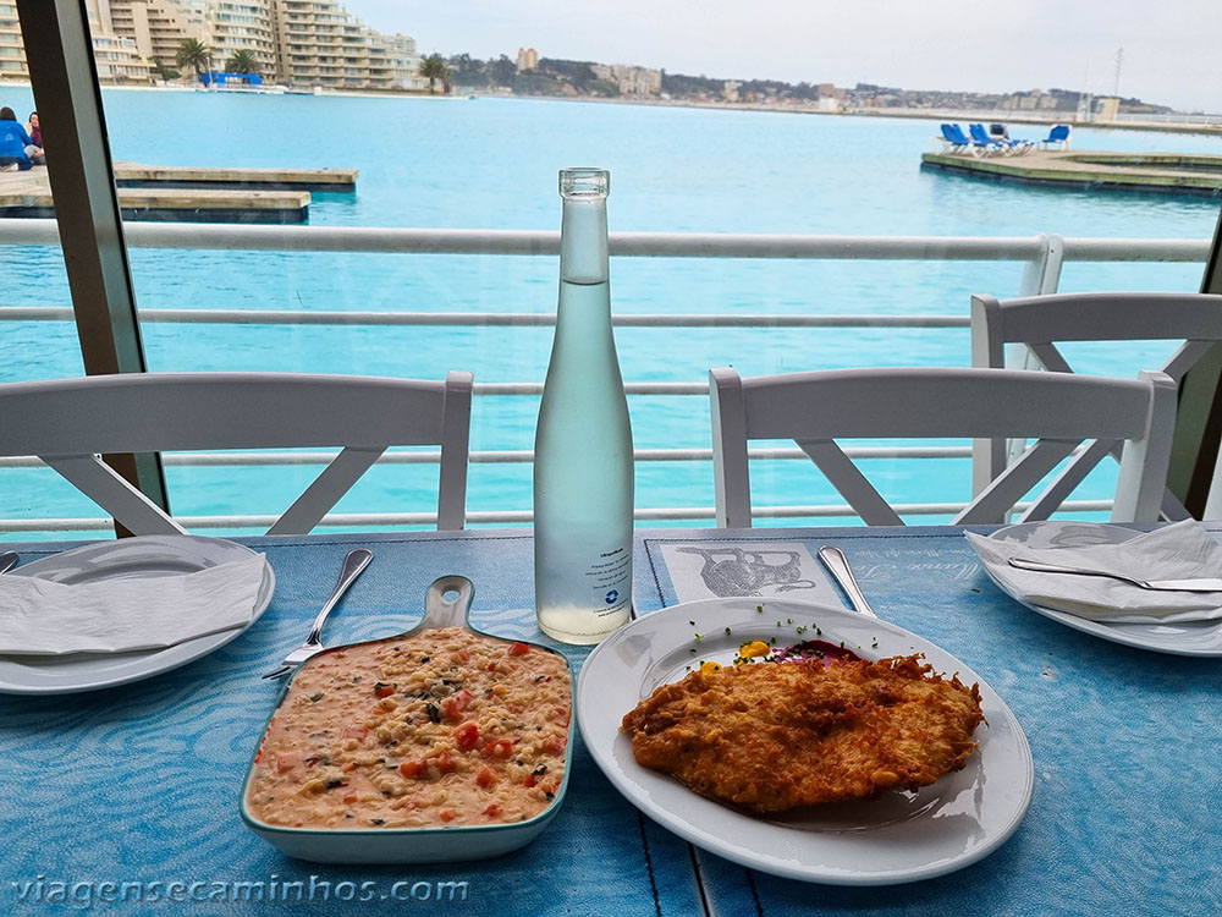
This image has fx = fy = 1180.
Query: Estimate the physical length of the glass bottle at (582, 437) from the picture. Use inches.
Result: 13in
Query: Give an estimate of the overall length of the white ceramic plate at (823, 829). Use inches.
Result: 10in
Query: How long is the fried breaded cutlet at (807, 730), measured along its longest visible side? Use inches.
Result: 8in
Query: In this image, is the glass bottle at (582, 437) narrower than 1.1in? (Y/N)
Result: N
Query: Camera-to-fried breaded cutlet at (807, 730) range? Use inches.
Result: 26in
